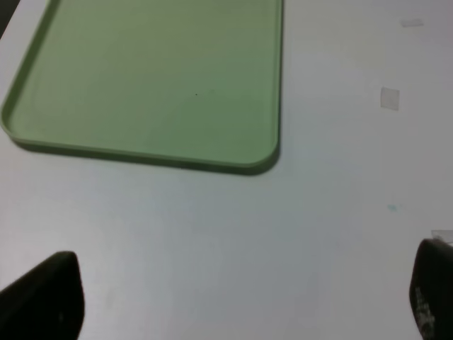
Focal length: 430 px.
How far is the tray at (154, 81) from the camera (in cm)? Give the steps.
Real span: about 26.0 cm
Edges: (14, 81), (279, 87)
Apparent span = sqrt((279 - 14)^2 + (87 - 81)^2) = 265 px
Depth = focal length * real span / apparent span = 430 * 26.0 / 265 = 42.2 cm
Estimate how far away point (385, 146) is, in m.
0.40
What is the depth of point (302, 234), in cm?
35.6
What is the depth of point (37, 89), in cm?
42.5
